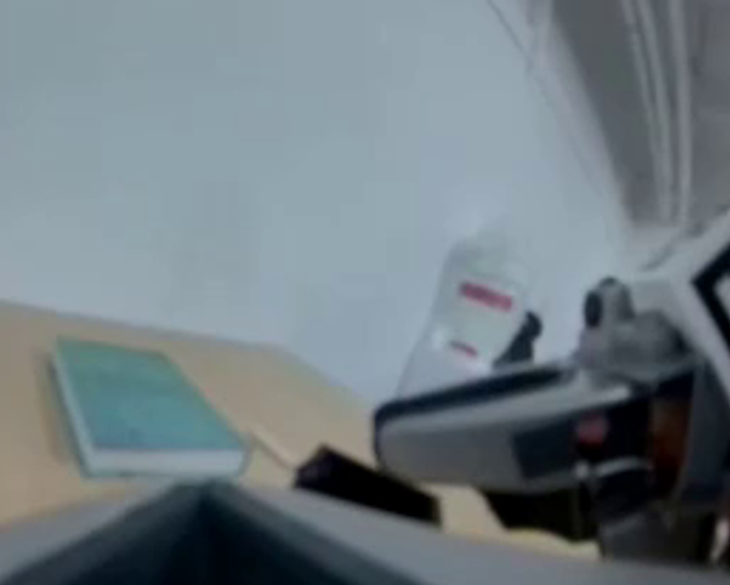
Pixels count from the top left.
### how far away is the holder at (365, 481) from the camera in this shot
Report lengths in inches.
10.6 inches

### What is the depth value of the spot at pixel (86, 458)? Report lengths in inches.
11.3 inches

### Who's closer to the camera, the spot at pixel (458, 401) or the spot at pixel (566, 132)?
The spot at pixel (458, 401)

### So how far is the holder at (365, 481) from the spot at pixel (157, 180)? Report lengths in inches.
26.1 inches

